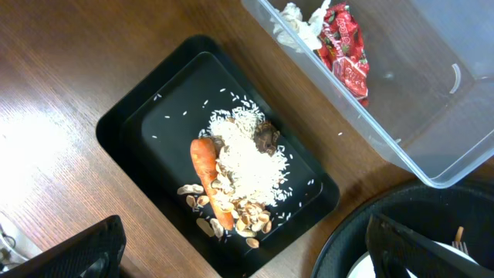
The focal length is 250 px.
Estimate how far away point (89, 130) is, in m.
0.337
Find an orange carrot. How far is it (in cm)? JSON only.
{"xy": [203, 153], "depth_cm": 30.8}
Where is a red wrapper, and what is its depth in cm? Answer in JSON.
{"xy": [342, 54], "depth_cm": 31.6}
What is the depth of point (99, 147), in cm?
33.9
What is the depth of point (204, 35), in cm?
30.5
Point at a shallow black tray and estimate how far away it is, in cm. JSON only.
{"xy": [147, 139], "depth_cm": 33.7}
